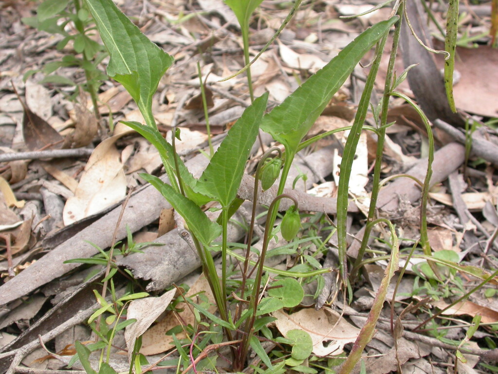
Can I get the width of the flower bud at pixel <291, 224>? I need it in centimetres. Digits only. 0.8
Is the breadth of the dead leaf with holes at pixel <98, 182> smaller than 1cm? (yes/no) no
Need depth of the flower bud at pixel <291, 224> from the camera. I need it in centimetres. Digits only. 25.5
